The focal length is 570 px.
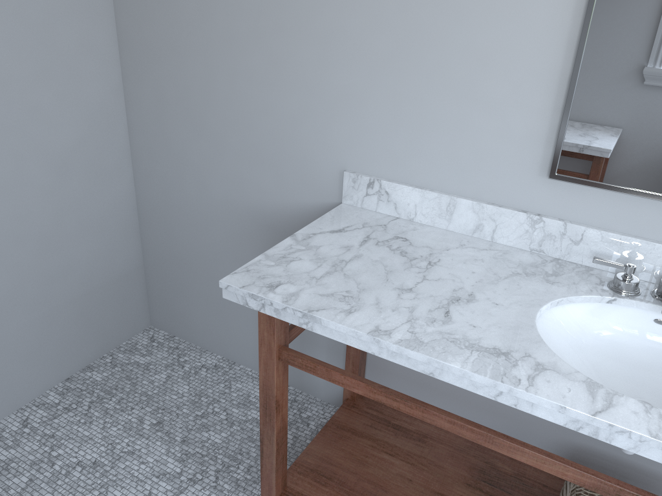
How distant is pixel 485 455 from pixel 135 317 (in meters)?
1.63

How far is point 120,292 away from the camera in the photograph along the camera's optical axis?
2496mm

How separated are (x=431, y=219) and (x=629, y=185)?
54 centimetres

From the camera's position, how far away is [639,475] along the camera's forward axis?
1728mm

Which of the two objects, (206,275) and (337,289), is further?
(206,275)

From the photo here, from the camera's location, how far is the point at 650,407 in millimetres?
1055

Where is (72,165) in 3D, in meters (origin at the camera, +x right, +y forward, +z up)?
(-0.96, 2.12, 0.31)

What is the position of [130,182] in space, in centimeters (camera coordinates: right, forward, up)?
(-83, 239, 27)

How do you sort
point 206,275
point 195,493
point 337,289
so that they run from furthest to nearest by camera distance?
point 206,275
point 195,493
point 337,289

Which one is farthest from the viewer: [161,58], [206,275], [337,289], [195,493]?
[206,275]

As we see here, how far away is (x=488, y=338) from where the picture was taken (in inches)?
48.5

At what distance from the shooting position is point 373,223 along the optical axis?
175 cm

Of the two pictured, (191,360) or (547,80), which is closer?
(547,80)

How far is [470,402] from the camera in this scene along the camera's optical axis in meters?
1.94

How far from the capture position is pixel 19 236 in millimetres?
2005

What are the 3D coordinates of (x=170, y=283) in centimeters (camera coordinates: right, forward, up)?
(-71, 253, -16)

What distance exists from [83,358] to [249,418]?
78 centimetres

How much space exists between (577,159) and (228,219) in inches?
49.9

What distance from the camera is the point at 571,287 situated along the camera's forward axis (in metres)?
1.45

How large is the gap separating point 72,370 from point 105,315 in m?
0.26

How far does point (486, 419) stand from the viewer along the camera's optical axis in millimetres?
1936

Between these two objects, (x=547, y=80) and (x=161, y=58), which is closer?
(x=547, y=80)

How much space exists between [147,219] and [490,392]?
176cm
